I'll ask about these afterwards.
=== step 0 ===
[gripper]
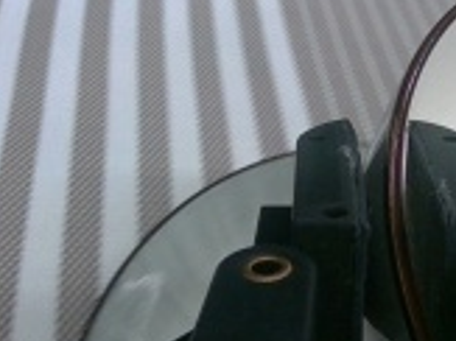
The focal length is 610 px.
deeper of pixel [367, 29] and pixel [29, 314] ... Pixel [367, 29].
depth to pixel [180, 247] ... 0.167 metres.
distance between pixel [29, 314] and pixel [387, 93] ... 0.169 metres.
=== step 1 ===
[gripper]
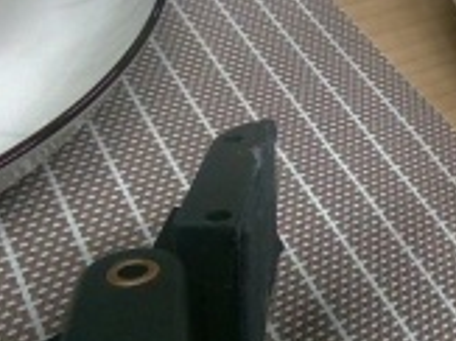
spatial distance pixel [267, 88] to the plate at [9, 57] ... 0.063 metres.
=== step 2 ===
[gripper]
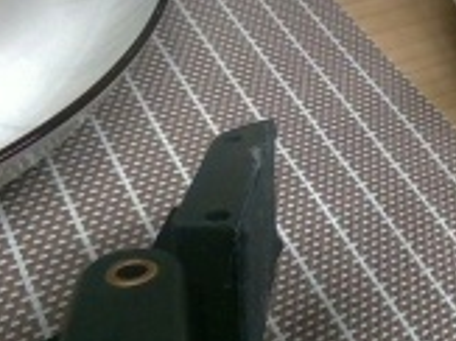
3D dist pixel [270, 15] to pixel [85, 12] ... 0.056 metres.
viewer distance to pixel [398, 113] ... 0.166 metres.
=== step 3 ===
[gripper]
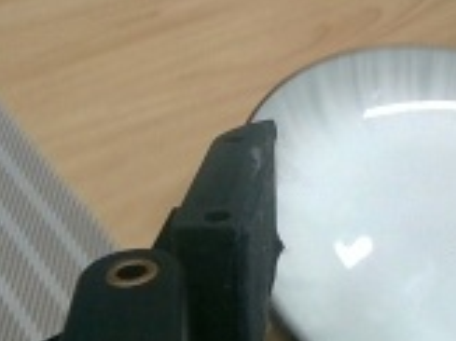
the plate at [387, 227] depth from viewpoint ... 0.224 metres.
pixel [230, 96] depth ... 0.295 metres.
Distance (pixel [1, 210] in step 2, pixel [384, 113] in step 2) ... 0.098 metres.
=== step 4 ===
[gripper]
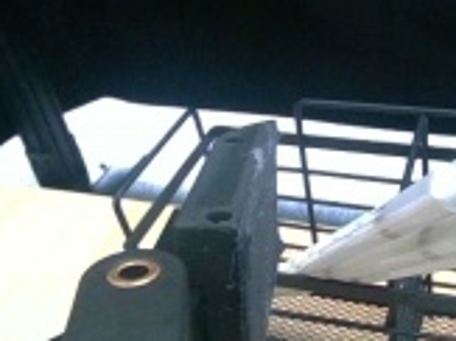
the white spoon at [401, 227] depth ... 0.129 metres.
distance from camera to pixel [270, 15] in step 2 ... 0.187 metres.
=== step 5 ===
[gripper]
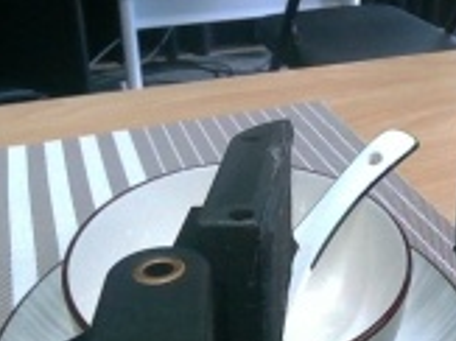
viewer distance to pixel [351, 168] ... 0.240 metres.
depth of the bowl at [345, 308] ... 0.234 metres.
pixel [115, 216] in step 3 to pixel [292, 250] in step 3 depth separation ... 0.038 metres.
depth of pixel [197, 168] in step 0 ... 0.226 metres.
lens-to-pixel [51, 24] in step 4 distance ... 1.415 metres.
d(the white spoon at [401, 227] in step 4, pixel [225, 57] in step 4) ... 1.235 metres.
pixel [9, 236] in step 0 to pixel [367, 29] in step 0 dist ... 0.192 metres.
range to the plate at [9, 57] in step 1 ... 0.152 metres.
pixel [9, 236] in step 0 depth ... 0.201 metres.
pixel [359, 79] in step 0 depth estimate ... 0.271 metres.
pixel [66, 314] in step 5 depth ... 0.262 metres.
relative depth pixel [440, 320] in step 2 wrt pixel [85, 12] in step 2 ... -0.032 metres.
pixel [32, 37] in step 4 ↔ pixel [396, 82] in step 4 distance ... 0.788 metres.
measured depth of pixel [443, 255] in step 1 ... 0.137 metres.
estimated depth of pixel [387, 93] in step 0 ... 0.266 metres.
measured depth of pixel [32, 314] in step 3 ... 0.207 metres.
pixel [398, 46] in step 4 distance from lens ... 1.139 metres.
